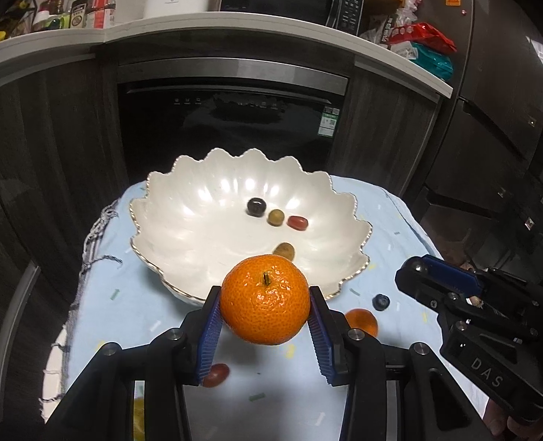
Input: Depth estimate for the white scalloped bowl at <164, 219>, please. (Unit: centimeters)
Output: 26.3 centimeters
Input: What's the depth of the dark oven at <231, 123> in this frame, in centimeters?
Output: 53.0 centimeters
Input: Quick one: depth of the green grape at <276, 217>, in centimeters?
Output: 31.5 centimeters
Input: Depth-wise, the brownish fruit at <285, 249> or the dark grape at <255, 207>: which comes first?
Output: The brownish fruit
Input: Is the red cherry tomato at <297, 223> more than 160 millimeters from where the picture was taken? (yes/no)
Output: Yes
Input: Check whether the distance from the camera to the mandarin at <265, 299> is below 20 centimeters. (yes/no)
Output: Yes
